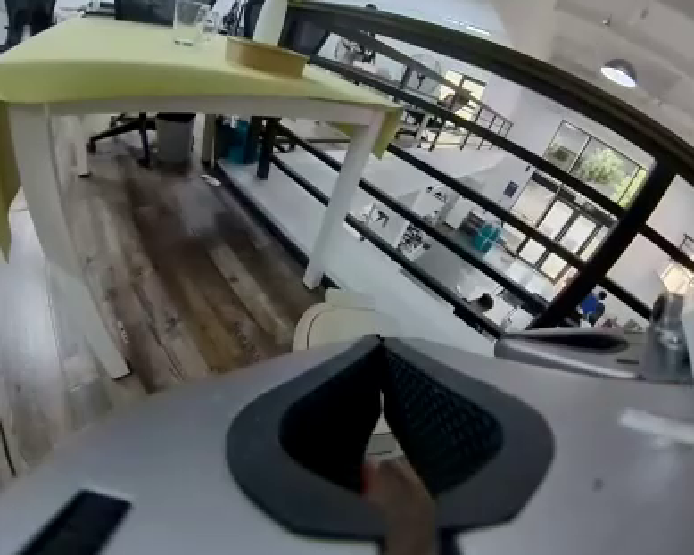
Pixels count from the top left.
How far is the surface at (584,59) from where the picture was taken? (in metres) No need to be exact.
Close to 2.73 metres.
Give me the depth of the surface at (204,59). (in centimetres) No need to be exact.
Maybe 31 centimetres.
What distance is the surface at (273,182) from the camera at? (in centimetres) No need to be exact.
The depth is 136 centimetres.
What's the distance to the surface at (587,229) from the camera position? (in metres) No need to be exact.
Estimated at 5.40 metres.
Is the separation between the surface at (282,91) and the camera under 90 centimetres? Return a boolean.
True
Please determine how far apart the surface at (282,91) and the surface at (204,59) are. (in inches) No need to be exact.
It comes to 6 inches.
